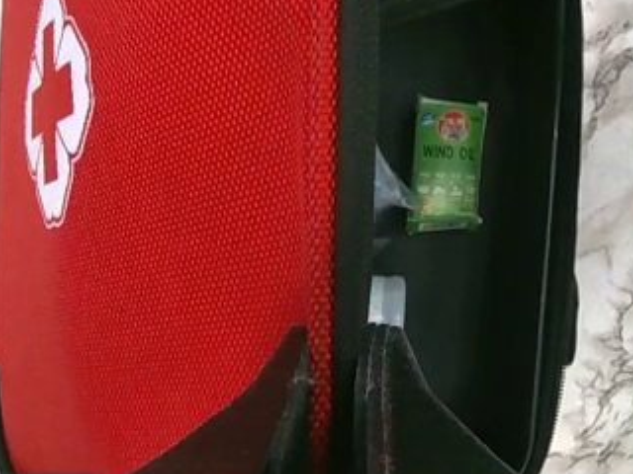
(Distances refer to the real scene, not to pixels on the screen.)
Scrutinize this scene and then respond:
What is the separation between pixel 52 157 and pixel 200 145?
72mm

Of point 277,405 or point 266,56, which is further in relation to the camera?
point 266,56

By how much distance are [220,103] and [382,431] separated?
0.255 ft

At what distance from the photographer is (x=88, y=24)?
0.622 feet

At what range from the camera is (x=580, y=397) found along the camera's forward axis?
37.9 centimetres

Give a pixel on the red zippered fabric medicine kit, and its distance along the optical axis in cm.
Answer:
(198, 4), 15.3 cm

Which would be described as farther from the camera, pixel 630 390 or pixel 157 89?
pixel 630 390

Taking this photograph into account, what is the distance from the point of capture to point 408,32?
365mm

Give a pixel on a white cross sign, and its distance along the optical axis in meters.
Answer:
[56, 105], 0.206 meters

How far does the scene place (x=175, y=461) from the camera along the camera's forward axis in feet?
0.28

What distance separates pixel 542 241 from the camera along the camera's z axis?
340 mm

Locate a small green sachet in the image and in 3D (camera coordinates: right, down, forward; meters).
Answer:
(448, 162), at (0.062, -0.035, 0.361)

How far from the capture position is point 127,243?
0.575 feet

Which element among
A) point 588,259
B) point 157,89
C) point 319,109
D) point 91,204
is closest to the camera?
point 319,109

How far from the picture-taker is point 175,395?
16.3 centimetres

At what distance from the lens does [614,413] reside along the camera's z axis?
1.237 feet

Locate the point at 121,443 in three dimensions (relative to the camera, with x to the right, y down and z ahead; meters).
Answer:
(-0.045, 0.048, 0.183)

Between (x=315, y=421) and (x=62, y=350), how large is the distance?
0.13 m

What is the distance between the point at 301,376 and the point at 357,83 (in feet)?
0.16

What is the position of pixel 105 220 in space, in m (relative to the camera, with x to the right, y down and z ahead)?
(-0.048, -0.004, 0.184)
